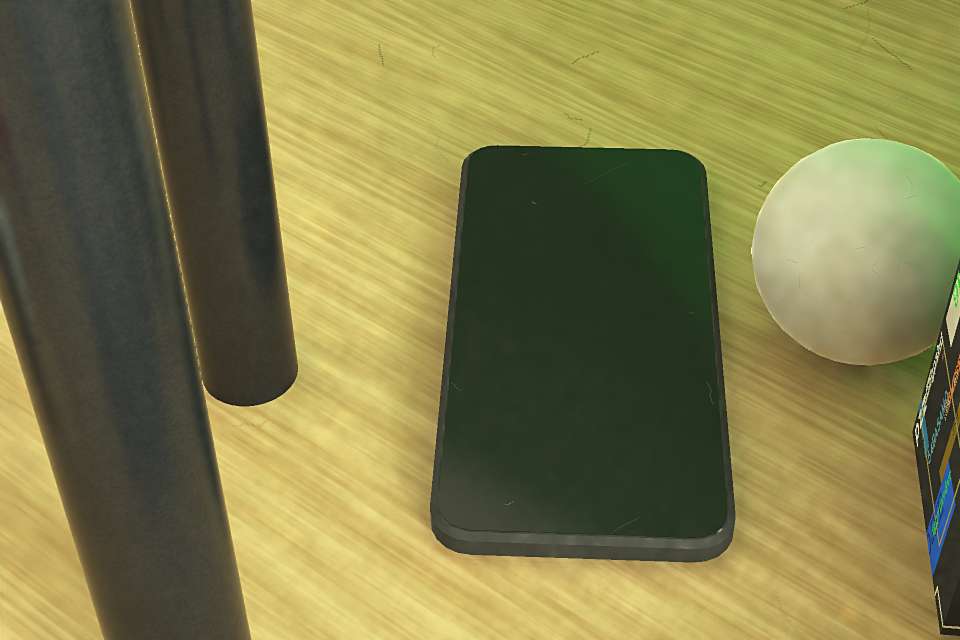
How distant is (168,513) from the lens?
238 mm

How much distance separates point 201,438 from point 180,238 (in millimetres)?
134

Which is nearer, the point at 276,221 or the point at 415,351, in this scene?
the point at 276,221

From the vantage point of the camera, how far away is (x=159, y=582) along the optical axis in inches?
9.73

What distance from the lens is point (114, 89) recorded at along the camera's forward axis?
0.188 m

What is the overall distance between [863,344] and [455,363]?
10.0cm

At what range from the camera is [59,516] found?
371 mm

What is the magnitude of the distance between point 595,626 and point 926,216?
0.123 meters

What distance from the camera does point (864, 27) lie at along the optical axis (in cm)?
51.6

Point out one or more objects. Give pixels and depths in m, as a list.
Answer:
- phone [583,361]: 0.395 m

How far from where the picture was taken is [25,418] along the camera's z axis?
39.4cm

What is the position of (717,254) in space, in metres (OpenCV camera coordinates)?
(0.066, -0.018, 0.436)

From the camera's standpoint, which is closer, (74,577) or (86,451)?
(86,451)

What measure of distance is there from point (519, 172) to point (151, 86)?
14.2cm

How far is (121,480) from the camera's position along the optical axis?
0.229 m

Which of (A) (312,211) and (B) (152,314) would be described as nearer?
(B) (152,314)

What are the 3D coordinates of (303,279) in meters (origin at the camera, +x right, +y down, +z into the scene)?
(-0.048, -0.011, 0.430)

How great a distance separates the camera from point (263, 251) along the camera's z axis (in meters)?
0.365
